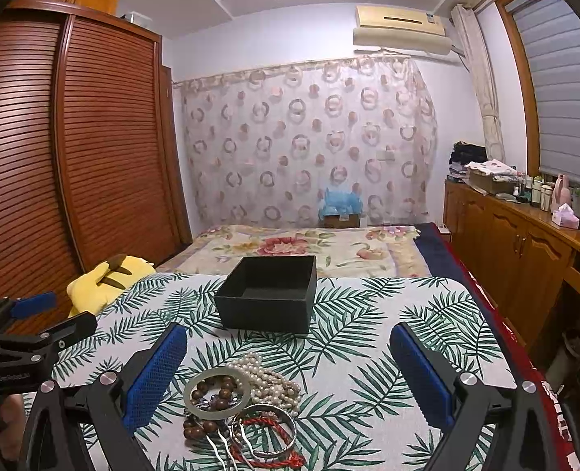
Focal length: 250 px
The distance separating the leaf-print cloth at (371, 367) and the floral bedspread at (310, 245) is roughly four feet.
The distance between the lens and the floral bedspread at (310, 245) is four feet.
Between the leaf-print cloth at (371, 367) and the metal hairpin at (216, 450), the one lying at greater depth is the leaf-print cloth.
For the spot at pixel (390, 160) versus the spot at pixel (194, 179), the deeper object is the spot at pixel (194, 179).
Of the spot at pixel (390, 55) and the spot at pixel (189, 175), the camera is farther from the spot at pixel (189, 175).
